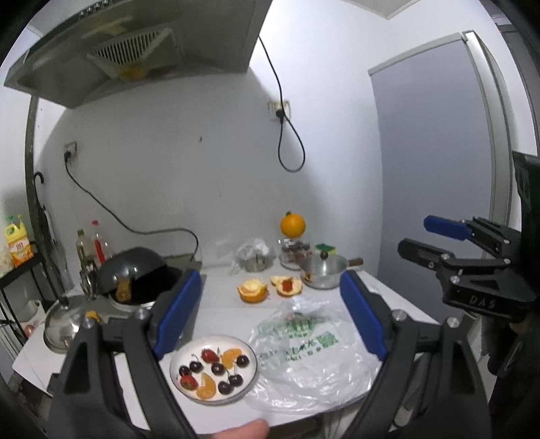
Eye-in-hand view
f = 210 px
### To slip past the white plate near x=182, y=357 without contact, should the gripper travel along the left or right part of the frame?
right

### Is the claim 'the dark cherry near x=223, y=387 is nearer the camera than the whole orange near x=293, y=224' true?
yes

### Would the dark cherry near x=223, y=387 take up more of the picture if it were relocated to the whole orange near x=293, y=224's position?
no

